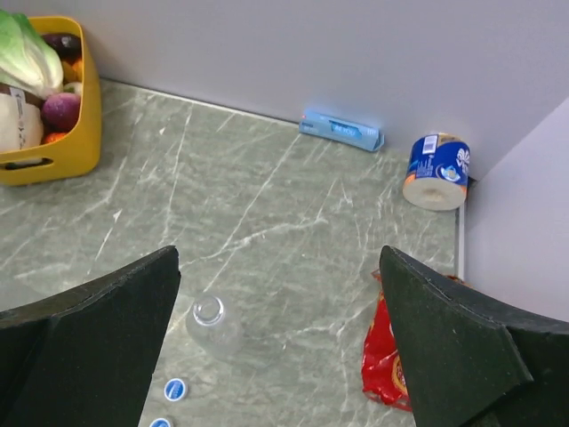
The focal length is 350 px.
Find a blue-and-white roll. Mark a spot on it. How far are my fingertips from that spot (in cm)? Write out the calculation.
Where the fingertips would meet: pixel (278, 254), depth ≈ 14.9 cm
Blue-and-white roll: pixel (437, 172), depth ≈ 58.5 cm
Forward = object depth − fingertip depth = 58.5 − 14.9 = 43.6 cm
Right of the fingertips ≈ 25.2 cm
Down from the fingertips ≈ -8.4 cm
Straight-line distance = √(forward² + right² + down²) = √(43.6² + 25.2² + (-8.4)²) = 51.1 cm
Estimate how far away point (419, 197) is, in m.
0.642
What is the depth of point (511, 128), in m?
0.580
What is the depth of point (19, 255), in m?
0.566
